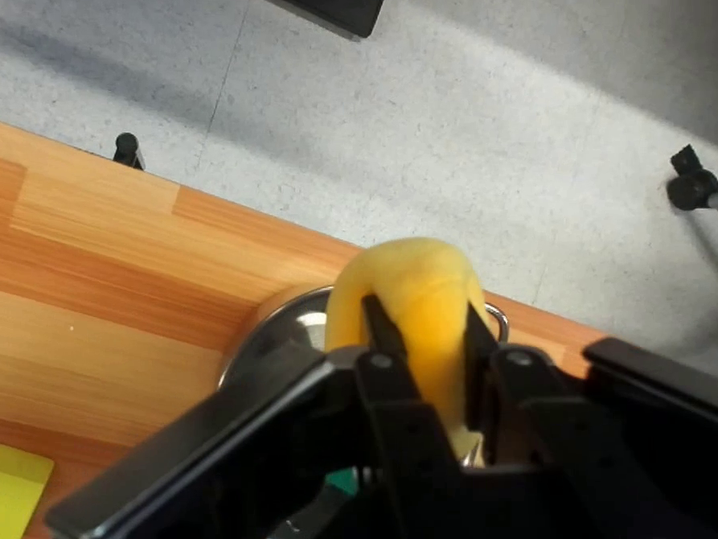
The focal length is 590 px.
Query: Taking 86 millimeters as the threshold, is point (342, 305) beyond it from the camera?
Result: Yep.
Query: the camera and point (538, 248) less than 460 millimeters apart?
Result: Nope.
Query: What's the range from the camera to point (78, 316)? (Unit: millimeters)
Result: About 291 millimeters.
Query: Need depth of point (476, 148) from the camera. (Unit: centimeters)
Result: About 97.2 centimeters.
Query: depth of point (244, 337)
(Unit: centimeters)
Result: About 30.0 centimeters.
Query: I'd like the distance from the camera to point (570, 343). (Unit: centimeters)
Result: About 37.6 centimeters.
